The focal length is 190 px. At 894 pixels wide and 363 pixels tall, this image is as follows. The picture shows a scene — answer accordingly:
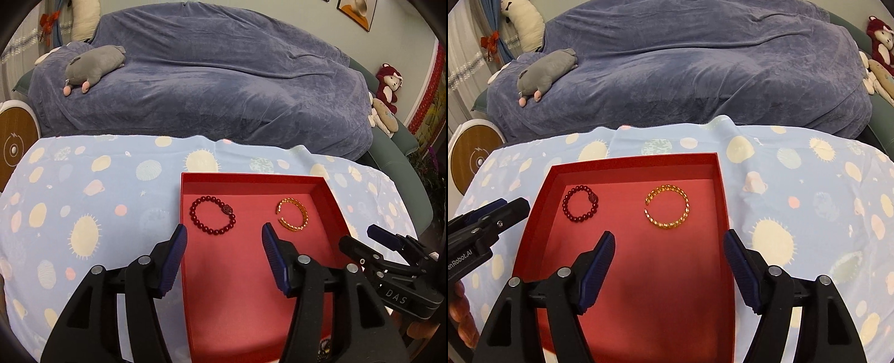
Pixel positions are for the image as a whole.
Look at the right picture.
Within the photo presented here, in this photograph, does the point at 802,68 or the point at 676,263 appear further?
the point at 802,68

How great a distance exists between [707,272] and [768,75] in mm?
768

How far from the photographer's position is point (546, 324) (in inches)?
5.67

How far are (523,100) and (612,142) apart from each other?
2.991 ft

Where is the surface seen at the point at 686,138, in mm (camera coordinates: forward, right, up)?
(313, 26, 73)

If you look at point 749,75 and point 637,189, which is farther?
point 749,75

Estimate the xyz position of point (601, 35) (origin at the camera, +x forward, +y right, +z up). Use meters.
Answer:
(0.865, -0.439, 0.926)

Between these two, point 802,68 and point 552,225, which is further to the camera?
point 802,68

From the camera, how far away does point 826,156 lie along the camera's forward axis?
0.260 metres

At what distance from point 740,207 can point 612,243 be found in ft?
0.535

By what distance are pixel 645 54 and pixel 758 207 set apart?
0.972 meters

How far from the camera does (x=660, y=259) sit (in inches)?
7.75

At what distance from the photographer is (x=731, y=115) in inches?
27.91

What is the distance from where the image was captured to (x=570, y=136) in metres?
0.368

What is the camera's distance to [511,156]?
376 millimetres

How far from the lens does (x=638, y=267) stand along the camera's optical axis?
7.62 inches

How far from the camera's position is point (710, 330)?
5.57 inches
